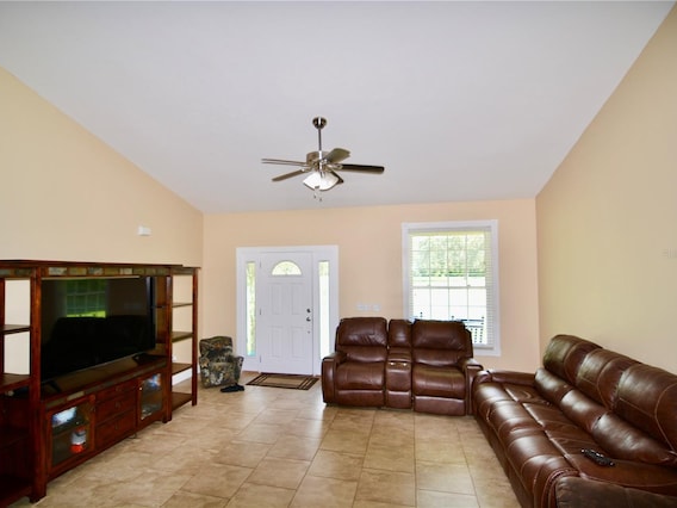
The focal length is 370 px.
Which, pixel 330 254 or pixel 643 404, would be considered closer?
pixel 643 404

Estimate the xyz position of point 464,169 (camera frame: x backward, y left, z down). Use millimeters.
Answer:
(-4624, -1539, -1034)

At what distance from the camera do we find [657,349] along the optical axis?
280 cm

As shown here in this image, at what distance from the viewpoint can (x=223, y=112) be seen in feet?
11.6

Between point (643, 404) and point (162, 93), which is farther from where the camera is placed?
point (162, 93)

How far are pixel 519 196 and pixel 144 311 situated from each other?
5029 mm

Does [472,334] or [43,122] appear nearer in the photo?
[43,122]

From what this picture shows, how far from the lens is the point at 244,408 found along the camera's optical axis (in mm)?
4357

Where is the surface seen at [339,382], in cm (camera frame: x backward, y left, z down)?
(-434, 0, 150)

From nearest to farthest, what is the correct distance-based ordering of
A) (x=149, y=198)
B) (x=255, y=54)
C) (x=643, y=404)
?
(x=643, y=404)
(x=255, y=54)
(x=149, y=198)

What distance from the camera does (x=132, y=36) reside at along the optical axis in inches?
106

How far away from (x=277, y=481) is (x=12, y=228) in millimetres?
3106

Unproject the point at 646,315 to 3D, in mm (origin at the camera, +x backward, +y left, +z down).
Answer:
(-2912, -2336, 466)

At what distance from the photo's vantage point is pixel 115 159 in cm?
425

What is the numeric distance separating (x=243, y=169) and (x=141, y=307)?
2.04 meters

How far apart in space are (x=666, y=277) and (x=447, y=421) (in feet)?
7.82

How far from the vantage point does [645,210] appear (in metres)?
2.88

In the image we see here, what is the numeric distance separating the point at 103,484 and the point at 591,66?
4.97 metres

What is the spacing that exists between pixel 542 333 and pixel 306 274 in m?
3.43

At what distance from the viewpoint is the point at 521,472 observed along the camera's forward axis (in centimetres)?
233

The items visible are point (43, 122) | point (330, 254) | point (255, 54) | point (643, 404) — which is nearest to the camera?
point (643, 404)

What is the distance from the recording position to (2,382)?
99.6 inches

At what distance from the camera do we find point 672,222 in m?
2.61
